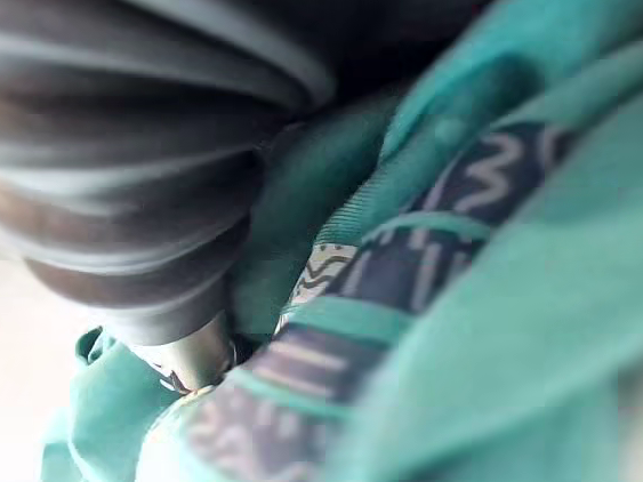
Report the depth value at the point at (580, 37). The depth is 7.3 cm.
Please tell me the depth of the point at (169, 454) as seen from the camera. Depth: 7.5 cm.
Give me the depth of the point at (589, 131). Depth: 6.7 cm.
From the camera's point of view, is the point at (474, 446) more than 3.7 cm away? yes
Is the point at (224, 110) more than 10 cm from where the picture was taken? no
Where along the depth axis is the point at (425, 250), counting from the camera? It's 7.1 cm away.
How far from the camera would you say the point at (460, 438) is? I'd estimate 5.3 cm.
